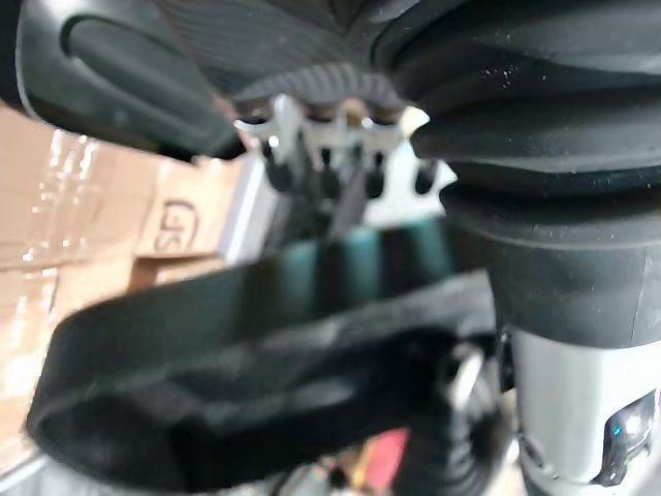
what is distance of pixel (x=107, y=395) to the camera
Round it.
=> Roughly 12 cm from the viewpoint.
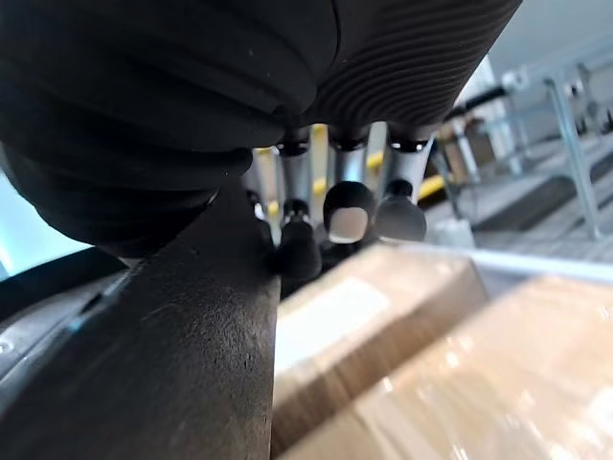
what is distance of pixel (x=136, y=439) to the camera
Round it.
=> Roughly 4 cm from the viewpoint.
